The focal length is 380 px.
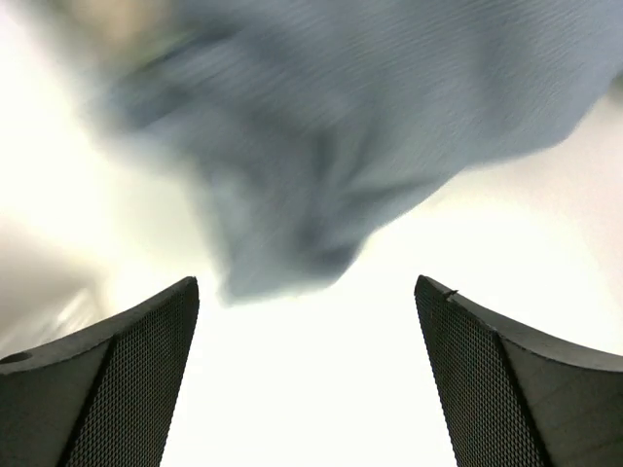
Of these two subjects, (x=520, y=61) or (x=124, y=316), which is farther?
(x=520, y=61)

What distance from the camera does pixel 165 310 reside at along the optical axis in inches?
4.61

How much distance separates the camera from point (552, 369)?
0.218 ft

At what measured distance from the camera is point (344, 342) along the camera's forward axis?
0.25 metres

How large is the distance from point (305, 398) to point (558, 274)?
0.18 m

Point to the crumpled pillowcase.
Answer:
(341,126)

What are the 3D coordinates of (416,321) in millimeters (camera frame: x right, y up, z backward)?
(68, -56, -244)

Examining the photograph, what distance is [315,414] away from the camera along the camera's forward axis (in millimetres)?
254

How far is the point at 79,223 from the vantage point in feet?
0.81

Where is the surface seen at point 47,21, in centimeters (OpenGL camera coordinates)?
(-16.4, 13.3, -23.5)

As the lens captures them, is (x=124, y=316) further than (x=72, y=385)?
Yes

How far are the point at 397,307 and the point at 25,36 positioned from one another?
0.29 meters

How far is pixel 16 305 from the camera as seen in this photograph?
0.839 ft

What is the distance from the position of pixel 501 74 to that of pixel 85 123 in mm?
239

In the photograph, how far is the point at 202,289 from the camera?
248 millimetres

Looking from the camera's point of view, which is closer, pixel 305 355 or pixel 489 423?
pixel 489 423

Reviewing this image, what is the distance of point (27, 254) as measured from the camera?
252mm

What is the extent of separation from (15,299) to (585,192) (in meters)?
0.38
